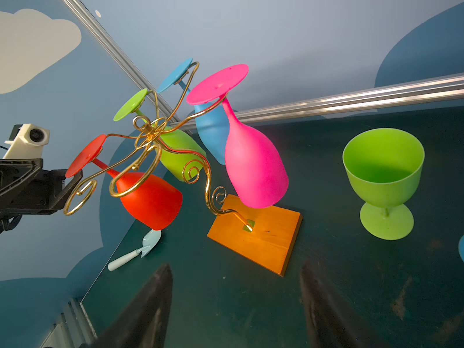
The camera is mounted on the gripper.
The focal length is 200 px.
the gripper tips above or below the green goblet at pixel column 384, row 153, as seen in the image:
Below.
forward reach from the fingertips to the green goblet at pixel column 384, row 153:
19.3cm.
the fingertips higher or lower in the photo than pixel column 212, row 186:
Lower.
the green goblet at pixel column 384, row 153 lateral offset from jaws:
22.3cm right.
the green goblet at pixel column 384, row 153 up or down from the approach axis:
Down.
